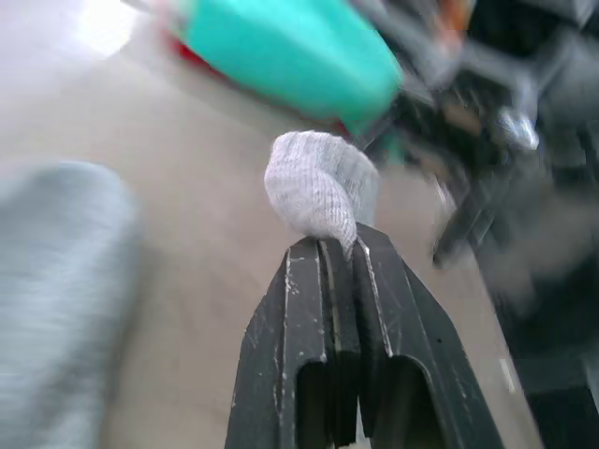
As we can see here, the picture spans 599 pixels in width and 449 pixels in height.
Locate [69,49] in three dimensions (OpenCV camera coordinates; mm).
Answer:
(-181, -137, 286)

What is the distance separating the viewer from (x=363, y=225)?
0.290 ft

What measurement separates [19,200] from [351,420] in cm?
18.4

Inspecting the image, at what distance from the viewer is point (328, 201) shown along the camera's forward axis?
0.277 ft

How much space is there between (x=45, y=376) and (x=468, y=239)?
0.176 m

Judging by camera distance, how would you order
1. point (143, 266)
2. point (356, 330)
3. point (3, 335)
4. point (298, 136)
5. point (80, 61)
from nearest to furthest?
point (356, 330)
point (298, 136)
point (3, 335)
point (143, 266)
point (80, 61)

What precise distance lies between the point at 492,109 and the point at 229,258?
15.7 cm

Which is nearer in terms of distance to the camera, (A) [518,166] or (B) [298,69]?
(A) [518,166]

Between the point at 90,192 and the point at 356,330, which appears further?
the point at 90,192

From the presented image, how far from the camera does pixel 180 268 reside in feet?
0.626

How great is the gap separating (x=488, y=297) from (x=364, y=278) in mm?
316

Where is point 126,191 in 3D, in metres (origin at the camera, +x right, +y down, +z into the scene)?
(-0.096, -0.018, 0.203)

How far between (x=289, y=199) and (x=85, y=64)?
278 mm

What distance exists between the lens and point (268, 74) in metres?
0.316

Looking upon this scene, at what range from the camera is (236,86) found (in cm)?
37.2

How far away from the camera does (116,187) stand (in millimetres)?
197

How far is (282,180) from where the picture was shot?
0.091 m

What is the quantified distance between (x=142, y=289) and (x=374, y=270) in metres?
0.138

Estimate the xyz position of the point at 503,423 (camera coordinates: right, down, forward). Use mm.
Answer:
(126, 125, 228)

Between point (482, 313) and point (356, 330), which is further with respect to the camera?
point (482, 313)

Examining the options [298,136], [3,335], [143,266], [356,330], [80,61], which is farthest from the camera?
[80,61]

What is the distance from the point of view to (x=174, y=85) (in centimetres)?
32.2

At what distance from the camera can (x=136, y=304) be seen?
0.543ft
